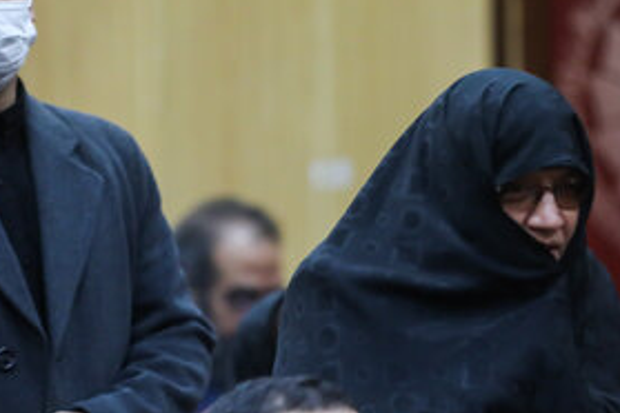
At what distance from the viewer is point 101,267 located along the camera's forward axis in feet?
20.8

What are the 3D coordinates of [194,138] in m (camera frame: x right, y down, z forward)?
(-0.38, -0.22, 14.15)

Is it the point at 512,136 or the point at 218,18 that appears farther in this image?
the point at 218,18

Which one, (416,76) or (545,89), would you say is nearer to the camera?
(545,89)

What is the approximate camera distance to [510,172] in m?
6.35

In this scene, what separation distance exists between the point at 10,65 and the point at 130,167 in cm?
48

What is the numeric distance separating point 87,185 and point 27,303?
26cm

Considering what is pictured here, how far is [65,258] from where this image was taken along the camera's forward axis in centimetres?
622

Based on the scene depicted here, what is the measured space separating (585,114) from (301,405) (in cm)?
971

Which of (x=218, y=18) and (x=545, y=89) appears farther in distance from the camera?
(x=218, y=18)

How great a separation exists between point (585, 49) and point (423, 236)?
29.0 ft

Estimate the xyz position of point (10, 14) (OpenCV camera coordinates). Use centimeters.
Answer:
(-43, -28, 618)

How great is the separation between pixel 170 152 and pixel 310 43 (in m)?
0.60

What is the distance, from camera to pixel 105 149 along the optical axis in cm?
654

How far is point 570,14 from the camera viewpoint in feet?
50.2

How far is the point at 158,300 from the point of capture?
6591 mm

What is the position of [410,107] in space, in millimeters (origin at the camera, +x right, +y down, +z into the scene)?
(334, -331, 14336)

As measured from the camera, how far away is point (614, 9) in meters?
15.3

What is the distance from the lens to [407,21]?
14327 mm

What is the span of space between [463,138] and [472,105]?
60 millimetres

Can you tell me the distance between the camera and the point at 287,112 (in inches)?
562
